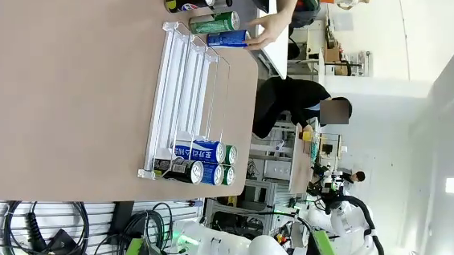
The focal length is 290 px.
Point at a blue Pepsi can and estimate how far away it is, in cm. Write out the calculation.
Pixel: (210, 151)
Edge pixels: (175, 148), (225, 153)
Apparent size = sqrt((225 - 175)**2 + (153 - 148)**2) = 50 px
Actual size ~ 12.9 cm
Distance = focal length * actual size / apparent size = 290 * 12.9 / 50 = 74.8 cm
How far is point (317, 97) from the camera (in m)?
2.516
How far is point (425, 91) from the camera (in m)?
3.098
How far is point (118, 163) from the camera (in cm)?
58.6
